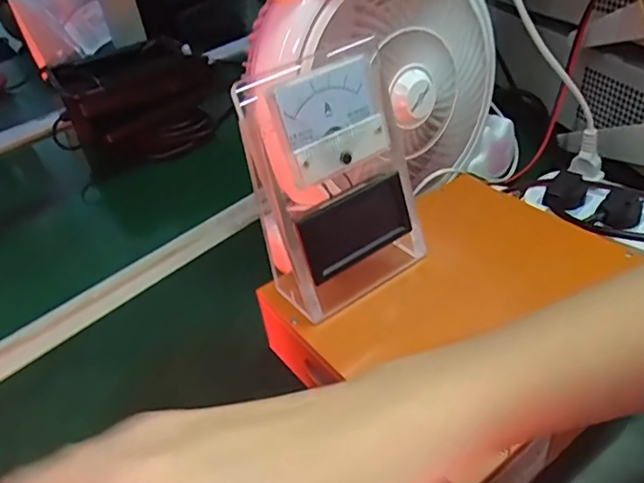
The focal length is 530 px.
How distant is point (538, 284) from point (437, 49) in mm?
198

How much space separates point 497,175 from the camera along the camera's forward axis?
497 mm

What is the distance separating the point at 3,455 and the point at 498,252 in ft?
1.228

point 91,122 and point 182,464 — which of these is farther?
point 91,122

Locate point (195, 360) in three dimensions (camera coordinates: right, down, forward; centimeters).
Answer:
(-9.1, 8.6, 38.6)

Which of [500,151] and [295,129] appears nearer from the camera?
[295,129]

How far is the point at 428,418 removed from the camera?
0.481 feet

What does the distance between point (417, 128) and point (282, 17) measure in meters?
0.133

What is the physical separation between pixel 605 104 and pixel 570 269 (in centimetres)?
20.8

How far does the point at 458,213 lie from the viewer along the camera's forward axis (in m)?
0.427

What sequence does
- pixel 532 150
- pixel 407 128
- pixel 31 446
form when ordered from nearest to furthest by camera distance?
pixel 31 446 < pixel 407 128 < pixel 532 150

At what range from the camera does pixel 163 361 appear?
1.266ft

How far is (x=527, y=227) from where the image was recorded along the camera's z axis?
15.63 inches

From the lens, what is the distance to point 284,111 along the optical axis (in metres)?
0.278

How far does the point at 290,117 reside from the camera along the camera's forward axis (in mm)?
280

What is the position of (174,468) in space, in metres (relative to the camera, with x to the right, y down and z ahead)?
(-0.036, 0.055, 0.131)

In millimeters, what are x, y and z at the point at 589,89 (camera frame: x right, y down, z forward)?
(262, -149, 525)

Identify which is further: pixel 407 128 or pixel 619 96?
pixel 619 96

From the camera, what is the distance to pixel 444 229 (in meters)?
0.439

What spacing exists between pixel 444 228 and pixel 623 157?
183 mm

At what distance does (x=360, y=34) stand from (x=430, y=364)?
392 mm

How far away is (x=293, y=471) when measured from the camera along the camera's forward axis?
13.2cm

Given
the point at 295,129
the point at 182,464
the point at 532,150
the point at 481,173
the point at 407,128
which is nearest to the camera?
the point at 182,464
